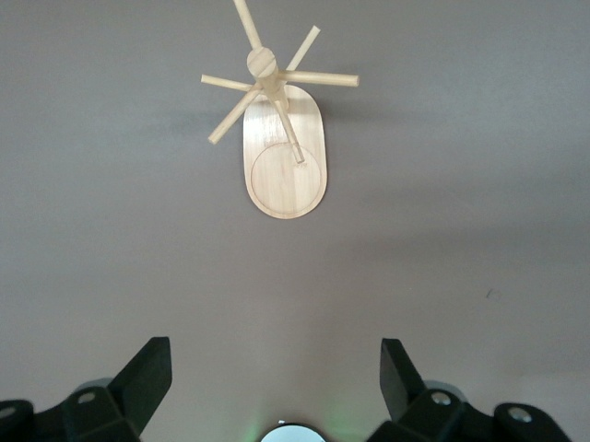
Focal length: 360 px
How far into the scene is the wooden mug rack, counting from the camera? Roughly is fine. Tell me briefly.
The depth is 599 millimeters.
